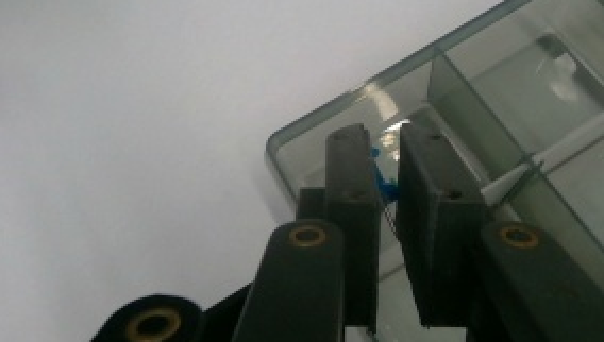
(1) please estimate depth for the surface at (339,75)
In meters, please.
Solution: 0.192 meters
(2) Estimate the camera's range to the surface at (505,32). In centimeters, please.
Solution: 16.5 centimeters
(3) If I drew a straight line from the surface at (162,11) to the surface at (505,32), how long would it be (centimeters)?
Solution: 15.3 centimeters
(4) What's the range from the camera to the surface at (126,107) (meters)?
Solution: 0.205 meters
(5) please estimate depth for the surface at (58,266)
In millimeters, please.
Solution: 187 millimeters
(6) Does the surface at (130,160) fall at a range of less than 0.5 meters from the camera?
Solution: yes
